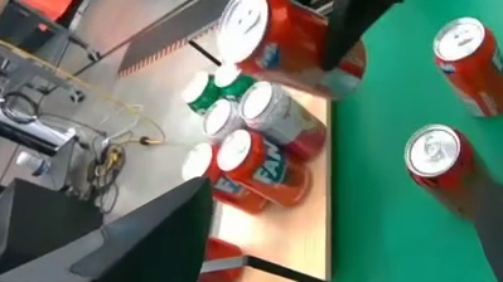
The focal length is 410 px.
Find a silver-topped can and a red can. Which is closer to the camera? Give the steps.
Silver-topped can: pixel (222, 121), depth ≈ 53.9 cm
Red can: pixel (469, 57), depth ≈ 41.5 cm
Comparison: 41.5 < 53.9
Closer to the camera: red can
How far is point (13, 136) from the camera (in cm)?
307.8
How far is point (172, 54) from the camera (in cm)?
318.7
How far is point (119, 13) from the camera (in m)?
4.483
